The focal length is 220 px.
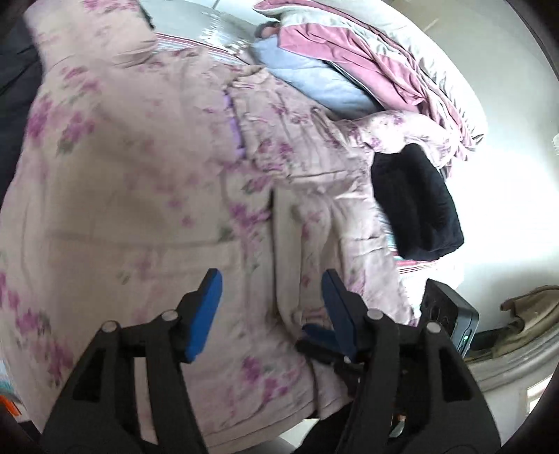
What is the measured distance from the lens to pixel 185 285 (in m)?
0.18

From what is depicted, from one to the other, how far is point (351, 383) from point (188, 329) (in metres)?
0.22

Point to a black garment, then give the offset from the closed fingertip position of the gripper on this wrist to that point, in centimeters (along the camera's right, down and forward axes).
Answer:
(415, 202), offset (37.5, -9.2, 34.9)

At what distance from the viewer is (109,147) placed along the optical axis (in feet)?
0.55

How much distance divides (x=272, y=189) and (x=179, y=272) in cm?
16.7

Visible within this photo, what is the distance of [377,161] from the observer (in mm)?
542

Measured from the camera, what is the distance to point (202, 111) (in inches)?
10.63

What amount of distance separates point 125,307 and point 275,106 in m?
0.43

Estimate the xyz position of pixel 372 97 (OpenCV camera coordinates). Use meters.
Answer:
(0.284, -0.371, 0.497)

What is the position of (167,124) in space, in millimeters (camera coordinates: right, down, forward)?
(-132, -124, 219)

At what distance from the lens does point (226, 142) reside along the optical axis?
10.90 inches

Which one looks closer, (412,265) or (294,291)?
(294,291)

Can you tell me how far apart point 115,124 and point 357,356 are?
290 mm

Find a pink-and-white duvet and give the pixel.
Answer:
[367,52]

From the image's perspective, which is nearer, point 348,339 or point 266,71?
point 348,339

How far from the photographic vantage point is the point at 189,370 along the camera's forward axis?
6.27 inches

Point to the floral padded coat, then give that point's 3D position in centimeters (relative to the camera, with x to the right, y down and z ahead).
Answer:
[139,174], at (-14.1, -5.2, 18.7)

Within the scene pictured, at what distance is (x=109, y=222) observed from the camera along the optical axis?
0.15 m

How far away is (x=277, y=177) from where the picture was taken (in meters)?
0.31

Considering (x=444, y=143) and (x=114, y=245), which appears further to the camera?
(x=444, y=143)

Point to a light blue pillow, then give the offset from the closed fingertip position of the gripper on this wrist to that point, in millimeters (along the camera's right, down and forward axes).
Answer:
(314,77), offset (104, -422, 327)
